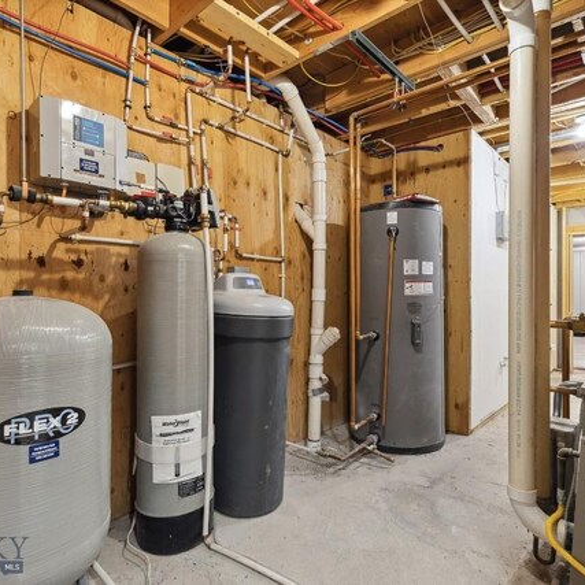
Q: Are the camera and the white pvc pipe seen at (317, 259) less than 6.2 ft apart?
A: No
Q: Estimate the distance between the camera and the white electrical box seen at (76, 147). Tell me briefly.
A: I'd estimate 6.5 ft.
Q: How long would a straight line from the white electrical box seen at (76, 147) to the white pvc pipe seen at (317, 259) be? Tell me briefly.
A: 5.1 ft or so.
Q: Depth to the copper pipe seen at (352, 278), please. Tell me briefly.
A: That's 10.6 ft.
Q: Is the separation between the spot at (358, 6) and the camera under 4.5 ft?
A: No
